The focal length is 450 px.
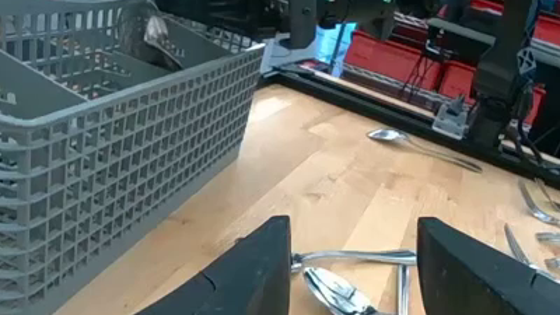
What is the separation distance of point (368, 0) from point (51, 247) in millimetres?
310

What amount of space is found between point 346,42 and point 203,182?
2.45 metres

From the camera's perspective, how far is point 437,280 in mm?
92

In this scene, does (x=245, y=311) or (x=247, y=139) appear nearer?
(x=245, y=311)

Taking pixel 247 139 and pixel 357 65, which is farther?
pixel 357 65

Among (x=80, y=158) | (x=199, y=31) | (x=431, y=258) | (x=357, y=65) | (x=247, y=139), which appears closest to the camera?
(x=431, y=258)

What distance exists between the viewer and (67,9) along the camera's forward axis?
34.0cm

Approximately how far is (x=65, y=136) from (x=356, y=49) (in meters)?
2.58

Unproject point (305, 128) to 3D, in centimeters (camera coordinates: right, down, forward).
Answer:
(3.8, -4.2, 65.0)

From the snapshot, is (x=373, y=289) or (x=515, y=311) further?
(x=373, y=289)

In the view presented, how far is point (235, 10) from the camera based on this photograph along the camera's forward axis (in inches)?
14.62

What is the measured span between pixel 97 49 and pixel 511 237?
0.46 meters

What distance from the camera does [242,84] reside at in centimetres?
44.7

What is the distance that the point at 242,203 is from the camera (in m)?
0.44

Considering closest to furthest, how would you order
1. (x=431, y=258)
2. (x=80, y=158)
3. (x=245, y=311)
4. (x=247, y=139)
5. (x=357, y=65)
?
1. (x=245, y=311)
2. (x=431, y=258)
3. (x=80, y=158)
4. (x=247, y=139)
5. (x=357, y=65)

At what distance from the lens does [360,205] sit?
1.595ft

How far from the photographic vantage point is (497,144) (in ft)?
2.35

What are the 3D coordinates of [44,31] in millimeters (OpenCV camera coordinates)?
(-167, -89, 335)

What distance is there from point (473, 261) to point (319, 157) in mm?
495

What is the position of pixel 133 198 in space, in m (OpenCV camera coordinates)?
(-0.102, 0.029, 0.327)

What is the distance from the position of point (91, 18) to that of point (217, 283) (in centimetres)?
35.8

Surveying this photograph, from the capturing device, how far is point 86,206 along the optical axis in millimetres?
279

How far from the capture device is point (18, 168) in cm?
22.4
